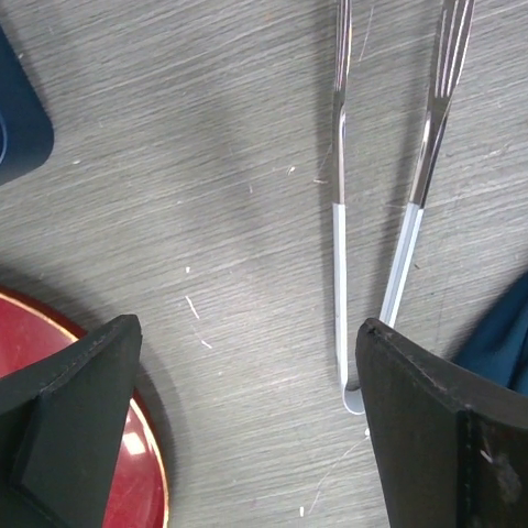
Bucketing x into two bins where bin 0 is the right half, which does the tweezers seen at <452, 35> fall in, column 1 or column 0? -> column 0
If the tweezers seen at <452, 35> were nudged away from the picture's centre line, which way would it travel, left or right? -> right
